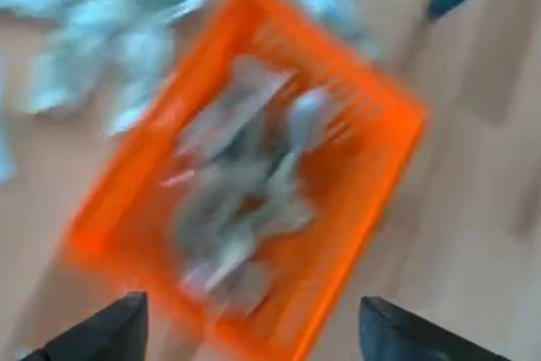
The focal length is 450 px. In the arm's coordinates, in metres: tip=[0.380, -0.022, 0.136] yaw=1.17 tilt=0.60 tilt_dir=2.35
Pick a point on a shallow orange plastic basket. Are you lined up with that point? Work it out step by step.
Shallow orange plastic basket: at (363, 165)
Spot straight below the gripper: (194, 325)
Offset right in the picture ≈ 0.099 m
Offset up in the picture ≈ 0.087 m
Picture right, in the arm's axes = (cos(yaw), sin(yaw)) = (cos(1.17), sin(1.17)) = (0.390, 0.921)
Picture up, in the arm's axes = (-sin(yaw), cos(yaw)) = (-0.921, 0.390)
Move = offset right × picture right + offset up × picture up = 0.099 × (0.390, 0.921) + 0.087 × (-0.921, 0.390) = (-0.042, 0.125) m
Goal = tip + move = (0.380, -0.022) + (-0.042, 0.125) = (0.338, 0.103) m
Distance to move = √((-0.042)² + 0.125²) = 0.132 m
Lined up (within 0.02 m)? 0.132 ≥ 0.02, so no
